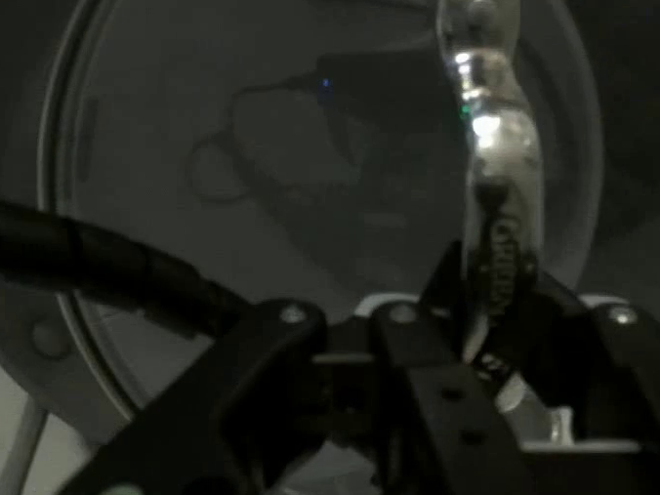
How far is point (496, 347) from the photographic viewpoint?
0.15 metres

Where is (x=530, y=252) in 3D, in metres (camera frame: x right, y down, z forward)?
(0.041, 0.001, 0.146)

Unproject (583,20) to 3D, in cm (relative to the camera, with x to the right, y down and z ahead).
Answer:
(9.9, -8.9, 27.4)

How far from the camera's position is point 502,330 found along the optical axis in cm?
15.0

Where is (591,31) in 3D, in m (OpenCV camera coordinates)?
(0.103, -0.085, 0.276)

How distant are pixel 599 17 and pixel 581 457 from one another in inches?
8.94

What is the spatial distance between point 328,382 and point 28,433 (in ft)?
0.79

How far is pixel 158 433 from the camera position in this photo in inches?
3.84

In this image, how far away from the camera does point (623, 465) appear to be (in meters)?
0.09

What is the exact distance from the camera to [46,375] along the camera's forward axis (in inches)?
10.23

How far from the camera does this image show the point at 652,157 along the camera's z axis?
0.29 metres

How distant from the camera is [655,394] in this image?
0.10m

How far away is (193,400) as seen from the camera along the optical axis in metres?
0.10

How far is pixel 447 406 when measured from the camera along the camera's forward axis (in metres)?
0.09

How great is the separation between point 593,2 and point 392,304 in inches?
7.69

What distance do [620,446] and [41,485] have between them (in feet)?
1.01
